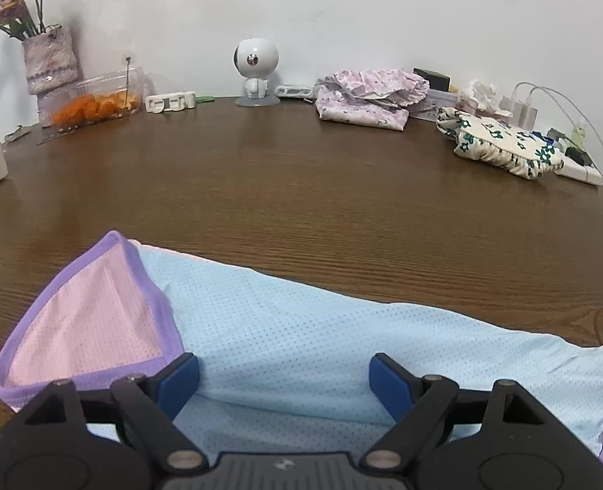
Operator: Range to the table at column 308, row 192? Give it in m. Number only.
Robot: 0.310
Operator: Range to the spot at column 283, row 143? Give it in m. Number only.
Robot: 0.416
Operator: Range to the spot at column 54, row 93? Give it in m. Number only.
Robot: 0.527
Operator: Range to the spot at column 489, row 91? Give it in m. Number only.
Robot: 0.527
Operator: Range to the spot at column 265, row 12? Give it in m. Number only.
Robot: 0.556
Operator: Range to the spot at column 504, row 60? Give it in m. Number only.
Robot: 0.532
